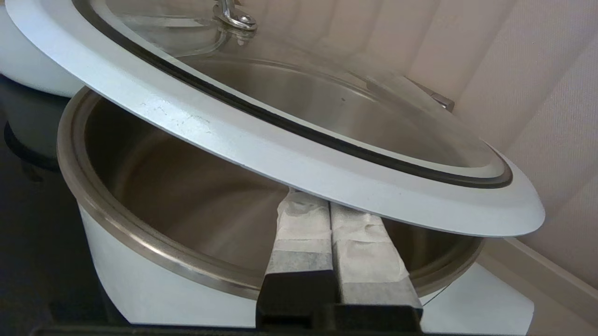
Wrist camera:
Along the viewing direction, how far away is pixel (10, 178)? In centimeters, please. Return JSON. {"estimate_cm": 26.7}
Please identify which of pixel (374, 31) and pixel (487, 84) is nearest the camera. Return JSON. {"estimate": "pixel (487, 84)"}
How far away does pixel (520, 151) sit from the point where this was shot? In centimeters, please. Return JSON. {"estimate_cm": 33.0}
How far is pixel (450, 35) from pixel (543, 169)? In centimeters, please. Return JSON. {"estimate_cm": 18.4}
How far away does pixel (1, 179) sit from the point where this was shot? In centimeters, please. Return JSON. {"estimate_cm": 26.3}
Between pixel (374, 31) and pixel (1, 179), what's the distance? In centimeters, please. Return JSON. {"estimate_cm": 45.5}
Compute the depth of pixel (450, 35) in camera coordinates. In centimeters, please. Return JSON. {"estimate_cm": 36.0}
